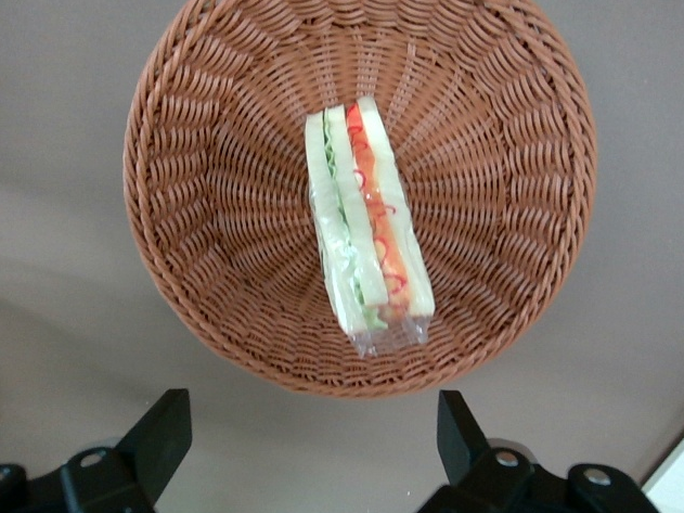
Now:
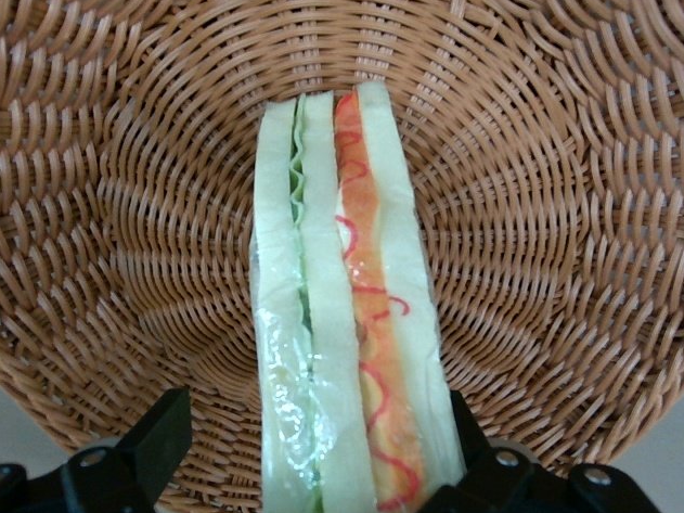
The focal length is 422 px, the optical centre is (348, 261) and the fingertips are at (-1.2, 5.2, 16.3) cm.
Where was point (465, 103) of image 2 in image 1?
[423, 103]
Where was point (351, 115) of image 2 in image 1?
[355, 116]
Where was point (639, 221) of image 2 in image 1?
[534, 163]
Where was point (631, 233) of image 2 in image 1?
[532, 171]
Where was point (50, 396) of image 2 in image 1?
[190, 300]
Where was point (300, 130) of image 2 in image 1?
[328, 128]
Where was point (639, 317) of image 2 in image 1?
[542, 222]
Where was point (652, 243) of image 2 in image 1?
[542, 175]
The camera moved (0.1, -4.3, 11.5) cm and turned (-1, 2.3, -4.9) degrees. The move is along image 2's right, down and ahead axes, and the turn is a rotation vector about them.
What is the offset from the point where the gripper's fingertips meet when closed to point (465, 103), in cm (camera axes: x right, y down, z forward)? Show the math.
In image 1: (423, 103)
Lens distortion: small
With the camera's turn undone = (423, 103) rotated by (1, -2.3, 4.9) degrees = (420, 102)
Shift in x = 420 − 465 = -45 px
Pixels from centre = 420 − 348 = 72 px
Depth = (focal length × move right − pixels from centre × move ahead) / shift = (422 × 0.1 − 72 × 11.5) / (-45) = (42.2 − 828) / (-45) = -785.8 / (-45) = 17.5 cm
Right of the camera = (x − centre x) × depth / focal length = (465 − 348) × 17.5 / 422 = 4.9 cm
Down from the camera = (y − centre y) × depth / focal length = (103 − 261) × 17.5 / 422 = -6.6 cm
From the fingertips = (right, down, depth) − fingertips = (4.9, -6.6, 17.5) − (-1.2, 5.2, 16.3) = (6.1, -11.8, 1.2) cm
Between the fingers? no
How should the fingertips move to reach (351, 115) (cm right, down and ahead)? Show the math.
In image 1: (355, 116)
Lens distortion: small
With the camera's turn undone = (355, 116) rotated by (1, -2.3, 4.9) degrees = (351, 108)
Shift in y = 108 − 115 = -7 px, too small to triangulate
Depth ≈ 14.6 cm
Right of the camera = (x − centre x) × depth / focal length = (351 − 348) × 14.6 / 422 = 0.1 cm
Down from the camera = (y − centre y) × depth / focal length = (115 − 261) × 14.6 / 422 = -5.1 cm
From the fingertips = (right, down, depth) − fingertips = (0.1, -5.1, 14.6) − (-1.2, 5.2, 16.3) = (1.3, -10.3, -1.7) cm
Between the fingers? no
